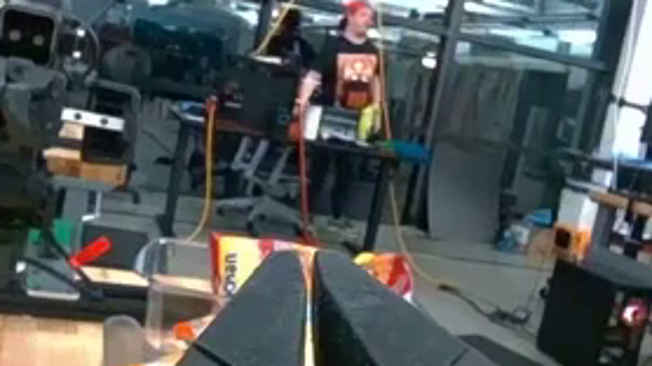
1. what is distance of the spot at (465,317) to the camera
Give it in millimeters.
Approx. 4002 millimeters
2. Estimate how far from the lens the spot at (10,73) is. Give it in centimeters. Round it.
Approx. 54 centimeters
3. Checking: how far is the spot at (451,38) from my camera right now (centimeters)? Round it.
Approx. 490 centimeters
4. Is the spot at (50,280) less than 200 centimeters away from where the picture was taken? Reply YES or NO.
YES
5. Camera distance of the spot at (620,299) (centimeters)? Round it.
Approx. 350 centimeters
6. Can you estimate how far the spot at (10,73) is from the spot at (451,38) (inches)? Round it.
Approx. 179 inches
